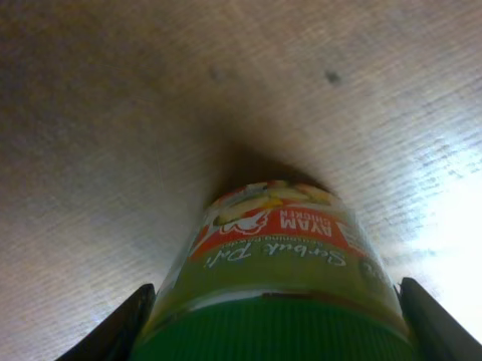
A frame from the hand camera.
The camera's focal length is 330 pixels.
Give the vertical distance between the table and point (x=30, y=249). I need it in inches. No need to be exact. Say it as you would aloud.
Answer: Zero inches.
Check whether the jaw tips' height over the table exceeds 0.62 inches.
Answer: Yes.
